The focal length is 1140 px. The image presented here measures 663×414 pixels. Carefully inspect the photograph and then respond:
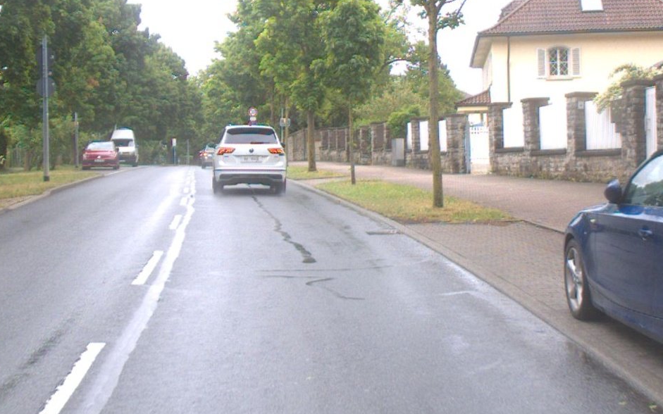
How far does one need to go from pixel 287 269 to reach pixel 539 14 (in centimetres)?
5020

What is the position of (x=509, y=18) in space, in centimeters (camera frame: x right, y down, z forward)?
(940, -951, 5980)

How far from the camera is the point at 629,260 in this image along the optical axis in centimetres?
777

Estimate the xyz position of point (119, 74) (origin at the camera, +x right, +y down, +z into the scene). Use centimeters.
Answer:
(-1325, -784, 7056)

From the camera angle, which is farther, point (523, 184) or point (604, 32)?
point (604, 32)

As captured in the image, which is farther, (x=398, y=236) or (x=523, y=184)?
(x=523, y=184)

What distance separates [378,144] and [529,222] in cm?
3837

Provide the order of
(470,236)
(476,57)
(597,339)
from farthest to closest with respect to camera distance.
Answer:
(476,57) → (470,236) → (597,339)

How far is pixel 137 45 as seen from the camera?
77851 mm

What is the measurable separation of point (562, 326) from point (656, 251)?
1771 millimetres

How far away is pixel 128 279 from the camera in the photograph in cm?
1163

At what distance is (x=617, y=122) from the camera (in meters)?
24.1

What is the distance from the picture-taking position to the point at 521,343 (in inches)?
321

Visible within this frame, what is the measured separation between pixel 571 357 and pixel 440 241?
753 centimetres

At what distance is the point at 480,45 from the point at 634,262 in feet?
183

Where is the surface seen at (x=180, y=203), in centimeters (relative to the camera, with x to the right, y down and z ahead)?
(-307, -8, 2317)

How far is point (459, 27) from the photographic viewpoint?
64.1 feet

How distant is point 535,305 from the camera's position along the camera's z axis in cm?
975

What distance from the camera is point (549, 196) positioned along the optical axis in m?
21.3

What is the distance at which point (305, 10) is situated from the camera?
37856 millimetres

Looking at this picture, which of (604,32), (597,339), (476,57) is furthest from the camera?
(476,57)

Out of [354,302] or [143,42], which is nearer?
[354,302]

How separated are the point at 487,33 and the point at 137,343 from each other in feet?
172
